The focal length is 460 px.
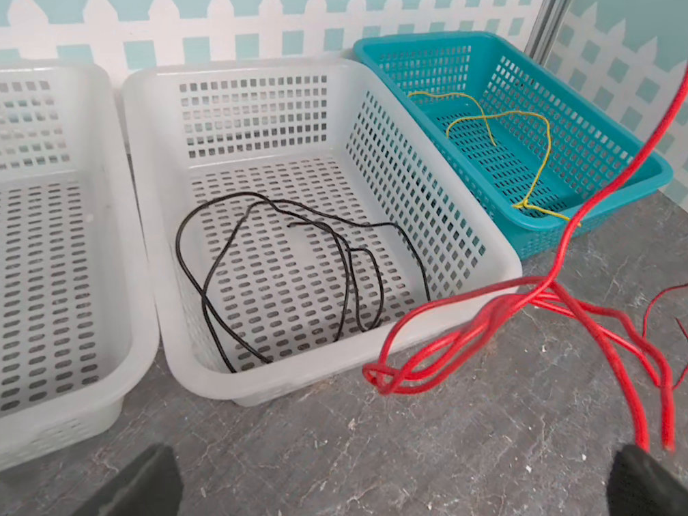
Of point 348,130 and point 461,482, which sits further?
point 348,130

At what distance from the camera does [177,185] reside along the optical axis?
1.631 feet

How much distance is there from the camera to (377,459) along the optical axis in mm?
359

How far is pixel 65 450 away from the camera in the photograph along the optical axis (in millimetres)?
342

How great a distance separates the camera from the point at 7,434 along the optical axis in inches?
9.42

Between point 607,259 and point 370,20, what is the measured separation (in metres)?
0.436

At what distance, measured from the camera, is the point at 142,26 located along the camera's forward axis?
1.638ft

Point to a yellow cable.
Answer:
(549,145)

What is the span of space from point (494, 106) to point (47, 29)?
58.0 cm

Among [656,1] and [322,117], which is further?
[656,1]

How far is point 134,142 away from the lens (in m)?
0.391

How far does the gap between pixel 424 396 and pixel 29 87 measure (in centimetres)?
44.8

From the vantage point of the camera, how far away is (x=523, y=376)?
0.418m

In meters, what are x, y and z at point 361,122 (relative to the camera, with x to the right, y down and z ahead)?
(0.024, -0.155, 0.544)

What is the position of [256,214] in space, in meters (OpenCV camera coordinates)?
(-0.090, -0.046, 0.500)

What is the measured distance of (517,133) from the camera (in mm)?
665

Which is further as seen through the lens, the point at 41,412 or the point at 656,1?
the point at 656,1

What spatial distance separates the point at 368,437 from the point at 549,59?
0.763 meters
